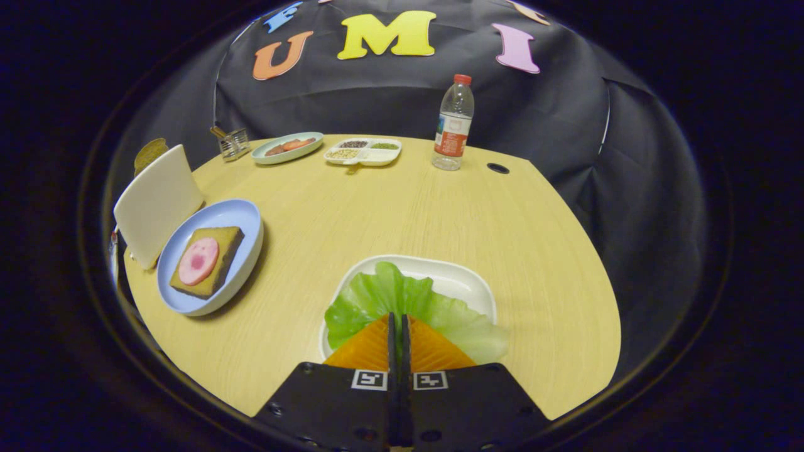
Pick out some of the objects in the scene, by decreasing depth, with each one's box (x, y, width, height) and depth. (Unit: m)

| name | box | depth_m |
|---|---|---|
| white divided plate | [251, 132, 72, 32] | 0.413 |
| white divided plate | [323, 137, 79, 29] | 0.393 |
| plastic bottle | [432, 74, 42, 97] | 0.289 |
| white divided plate | [319, 255, 178, 104] | 0.191 |

